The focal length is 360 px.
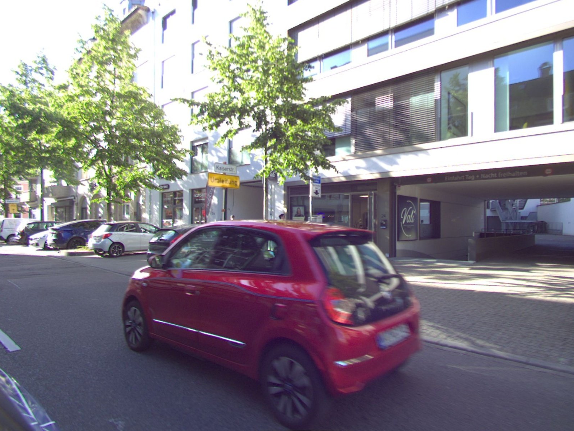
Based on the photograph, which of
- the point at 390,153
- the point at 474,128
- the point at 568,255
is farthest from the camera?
the point at 568,255

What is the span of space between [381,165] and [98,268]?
10637 mm

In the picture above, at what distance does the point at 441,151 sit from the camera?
11.6 metres

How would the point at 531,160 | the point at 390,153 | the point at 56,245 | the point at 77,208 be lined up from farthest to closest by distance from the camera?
the point at 77,208, the point at 56,245, the point at 390,153, the point at 531,160

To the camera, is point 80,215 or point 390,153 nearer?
point 390,153

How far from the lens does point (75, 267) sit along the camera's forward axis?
42.2 feet

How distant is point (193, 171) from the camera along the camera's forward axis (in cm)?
2244

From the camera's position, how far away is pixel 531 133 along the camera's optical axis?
32.2 ft

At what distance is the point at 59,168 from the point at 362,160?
72.5 feet

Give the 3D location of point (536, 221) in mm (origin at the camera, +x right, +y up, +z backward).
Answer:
(27231, -580, -37823)

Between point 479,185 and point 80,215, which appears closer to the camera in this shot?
point 479,185

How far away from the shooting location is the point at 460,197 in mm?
19597

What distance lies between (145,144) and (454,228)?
16507 mm

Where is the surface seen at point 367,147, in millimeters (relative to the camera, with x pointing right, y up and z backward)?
(3115, 2572, -13698)

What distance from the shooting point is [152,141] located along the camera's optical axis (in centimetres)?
1779

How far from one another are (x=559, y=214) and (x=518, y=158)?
36215 millimetres

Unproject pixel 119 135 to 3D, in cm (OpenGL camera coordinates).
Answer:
(-773, 359, -1692)

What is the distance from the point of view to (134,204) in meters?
27.7

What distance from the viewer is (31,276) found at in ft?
35.2

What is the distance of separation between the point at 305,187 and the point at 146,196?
14853mm

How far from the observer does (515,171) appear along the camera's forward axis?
34.8 feet

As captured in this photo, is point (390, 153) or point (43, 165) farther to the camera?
point (43, 165)

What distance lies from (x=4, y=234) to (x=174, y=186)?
1314cm
